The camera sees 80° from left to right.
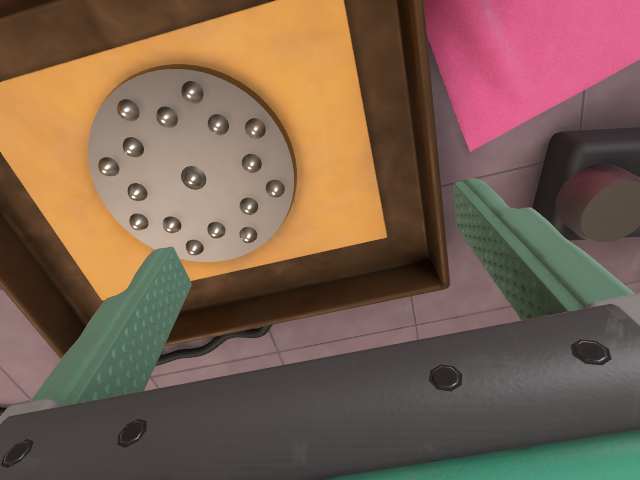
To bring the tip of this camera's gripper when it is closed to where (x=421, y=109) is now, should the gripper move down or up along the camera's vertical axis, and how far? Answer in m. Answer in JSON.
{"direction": "up", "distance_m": 0.124}

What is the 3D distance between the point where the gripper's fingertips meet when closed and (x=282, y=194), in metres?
0.291

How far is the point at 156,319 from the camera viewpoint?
0.129 metres

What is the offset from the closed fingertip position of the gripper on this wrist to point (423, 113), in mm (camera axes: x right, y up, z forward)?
(101, 119, 210)

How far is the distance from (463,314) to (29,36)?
2.044 ft

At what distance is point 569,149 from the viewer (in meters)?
0.404

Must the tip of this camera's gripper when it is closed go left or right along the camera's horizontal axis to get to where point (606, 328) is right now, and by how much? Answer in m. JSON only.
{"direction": "right", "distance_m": 0.046}

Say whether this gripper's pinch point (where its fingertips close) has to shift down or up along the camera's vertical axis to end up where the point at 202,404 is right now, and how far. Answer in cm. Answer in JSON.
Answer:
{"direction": "down", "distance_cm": 2.9}

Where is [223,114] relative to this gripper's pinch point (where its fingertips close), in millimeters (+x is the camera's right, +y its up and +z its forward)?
(-97, 128, 240)

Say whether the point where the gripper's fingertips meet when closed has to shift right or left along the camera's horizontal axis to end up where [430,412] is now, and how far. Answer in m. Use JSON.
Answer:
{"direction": "right", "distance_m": 0.018}

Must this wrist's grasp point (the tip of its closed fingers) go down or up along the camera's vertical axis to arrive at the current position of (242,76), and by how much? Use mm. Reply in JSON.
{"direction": "up", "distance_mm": 165}

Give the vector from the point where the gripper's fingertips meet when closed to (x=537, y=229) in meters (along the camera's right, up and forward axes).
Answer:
(0.062, 0.001, -0.049)

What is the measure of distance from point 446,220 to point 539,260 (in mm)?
419

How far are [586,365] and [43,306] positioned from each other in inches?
23.40

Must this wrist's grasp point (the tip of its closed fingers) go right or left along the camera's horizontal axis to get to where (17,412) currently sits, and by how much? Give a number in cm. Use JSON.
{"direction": "left", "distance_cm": 6.5}

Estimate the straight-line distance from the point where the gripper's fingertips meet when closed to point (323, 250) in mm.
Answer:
342

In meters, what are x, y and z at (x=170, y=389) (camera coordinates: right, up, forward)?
(-0.027, -0.027, 0.068)

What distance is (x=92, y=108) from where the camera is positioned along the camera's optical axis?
1.315 ft

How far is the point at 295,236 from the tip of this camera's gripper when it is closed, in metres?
0.332

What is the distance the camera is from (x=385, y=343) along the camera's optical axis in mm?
604
